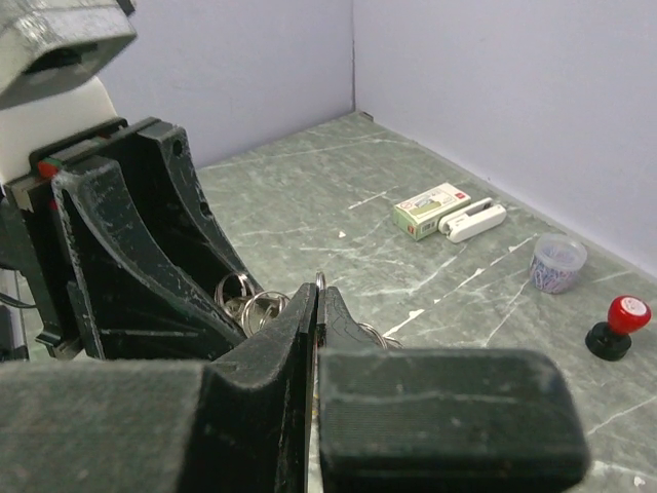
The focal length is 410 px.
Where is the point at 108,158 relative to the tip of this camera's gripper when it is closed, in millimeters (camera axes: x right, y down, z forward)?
(-85, -50, 5)

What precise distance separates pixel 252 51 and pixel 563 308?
668 millimetres

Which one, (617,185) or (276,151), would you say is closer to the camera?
(617,185)

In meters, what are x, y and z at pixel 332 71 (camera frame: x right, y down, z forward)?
(-0.009, -0.374, 0.873)

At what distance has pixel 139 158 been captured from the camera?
7.05 inches

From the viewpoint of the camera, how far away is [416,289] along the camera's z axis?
542 millimetres

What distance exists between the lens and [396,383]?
3.3 cm

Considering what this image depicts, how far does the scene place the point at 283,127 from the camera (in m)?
0.877

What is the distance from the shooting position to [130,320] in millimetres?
182

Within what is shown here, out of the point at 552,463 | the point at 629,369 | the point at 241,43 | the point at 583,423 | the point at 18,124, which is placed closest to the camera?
the point at 552,463

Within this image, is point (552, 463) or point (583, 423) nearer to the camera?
point (552, 463)

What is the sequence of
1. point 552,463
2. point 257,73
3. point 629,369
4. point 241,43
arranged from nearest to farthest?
point 552,463 < point 629,369 < point 241,43 < point 257,73

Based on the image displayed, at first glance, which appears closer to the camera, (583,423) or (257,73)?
(583,423)

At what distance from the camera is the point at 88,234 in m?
0.153

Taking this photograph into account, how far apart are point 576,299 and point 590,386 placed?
0.124 meters

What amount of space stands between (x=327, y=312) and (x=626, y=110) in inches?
22.25

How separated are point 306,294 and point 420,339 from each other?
1.259 feet

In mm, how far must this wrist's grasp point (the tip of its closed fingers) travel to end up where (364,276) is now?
415

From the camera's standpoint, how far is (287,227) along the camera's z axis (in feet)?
2.117

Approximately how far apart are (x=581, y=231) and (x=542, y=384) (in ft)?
2.257

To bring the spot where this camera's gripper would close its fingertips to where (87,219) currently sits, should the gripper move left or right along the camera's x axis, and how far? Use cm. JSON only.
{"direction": "left", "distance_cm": 8.5}

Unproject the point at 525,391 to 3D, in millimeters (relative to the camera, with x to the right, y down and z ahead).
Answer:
(15, 12, 32)

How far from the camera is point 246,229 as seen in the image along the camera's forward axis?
0.645 m

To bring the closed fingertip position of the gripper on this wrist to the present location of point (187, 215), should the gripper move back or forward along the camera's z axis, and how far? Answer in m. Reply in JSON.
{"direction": "forward", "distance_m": 0.041}

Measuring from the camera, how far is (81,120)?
0.167 m

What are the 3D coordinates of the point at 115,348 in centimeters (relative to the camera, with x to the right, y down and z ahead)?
(-10.2, 4.9, 18.5)

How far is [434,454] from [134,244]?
15.9 cm
